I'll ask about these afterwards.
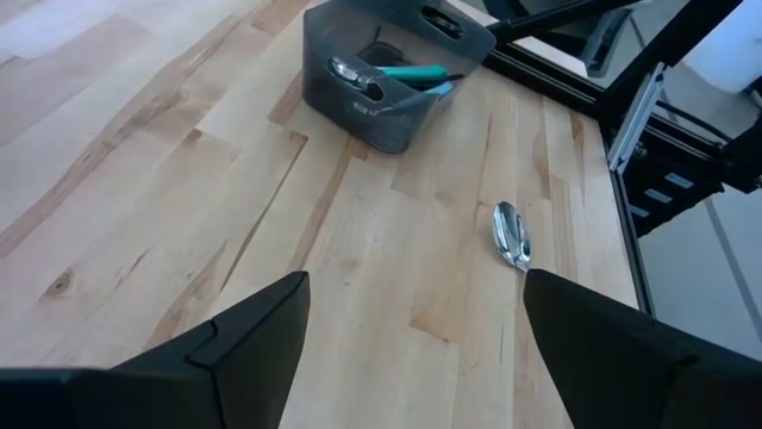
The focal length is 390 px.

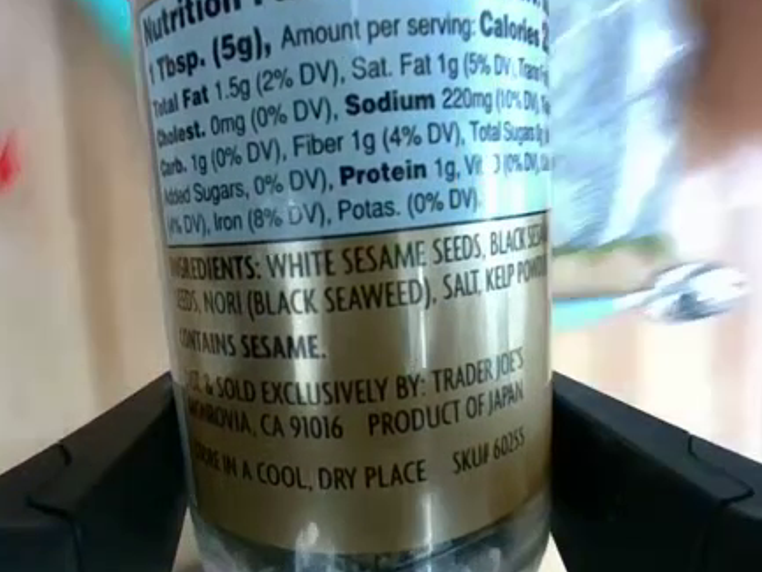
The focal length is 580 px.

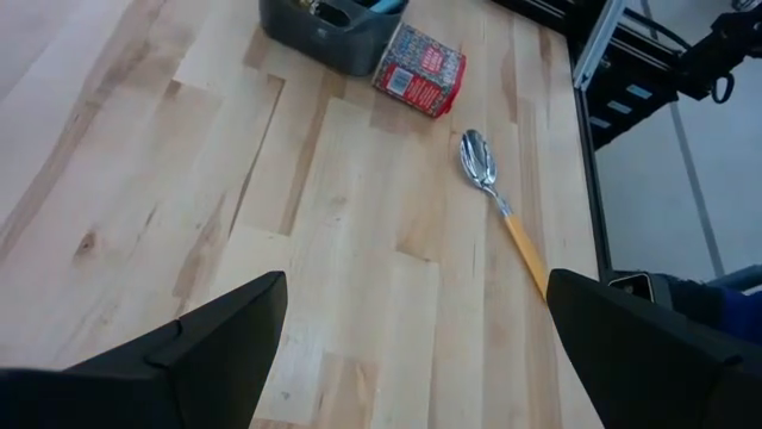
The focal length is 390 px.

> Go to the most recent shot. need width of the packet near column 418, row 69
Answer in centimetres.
Close to 8.2 centimeters.
